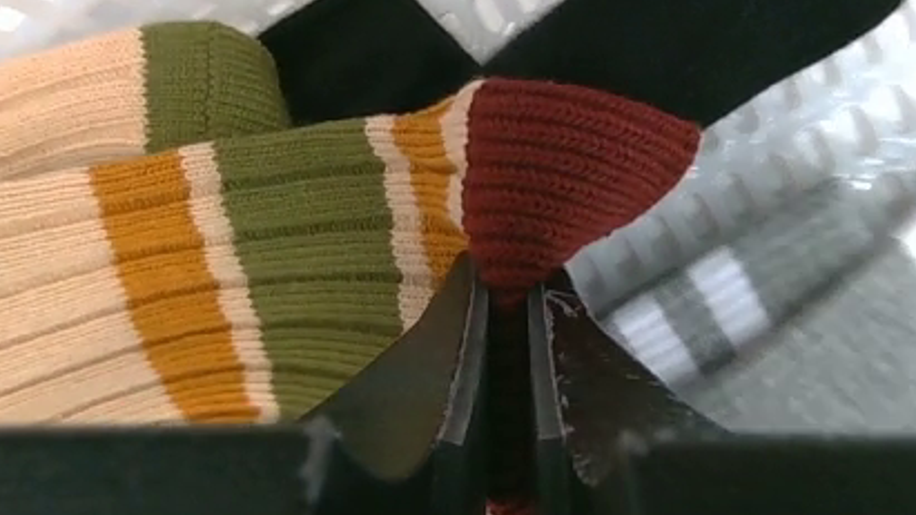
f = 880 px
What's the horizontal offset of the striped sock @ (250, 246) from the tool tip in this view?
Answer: That's 4.3 centimetres to the left.
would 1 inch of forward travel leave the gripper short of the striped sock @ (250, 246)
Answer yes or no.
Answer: no
